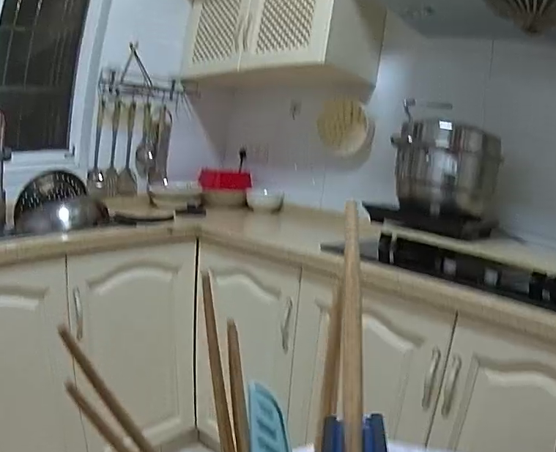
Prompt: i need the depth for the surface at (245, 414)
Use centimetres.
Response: roughly 22 cm

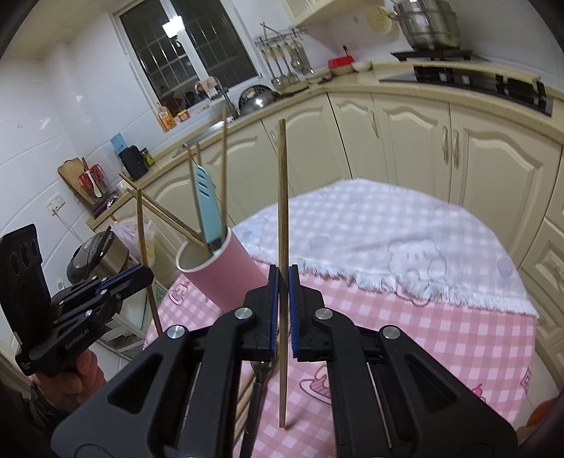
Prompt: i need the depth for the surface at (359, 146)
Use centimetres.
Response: roughly 117 cm

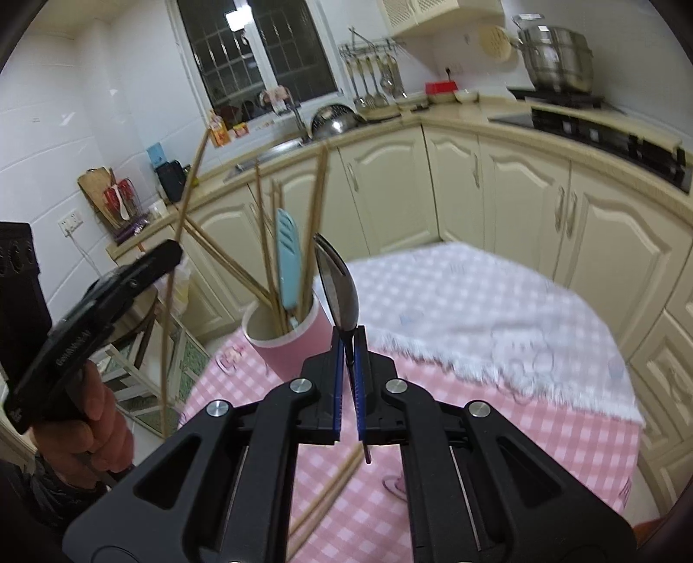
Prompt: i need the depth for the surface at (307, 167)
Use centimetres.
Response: roughly 112 cm

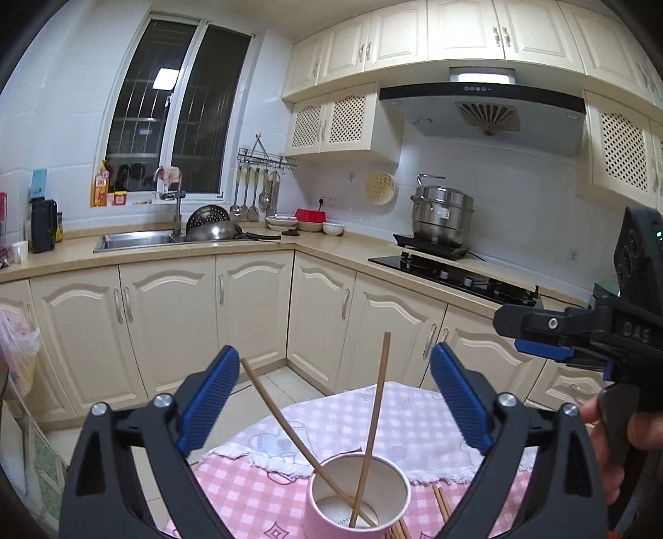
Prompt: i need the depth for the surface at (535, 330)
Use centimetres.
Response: roughly 10 cm

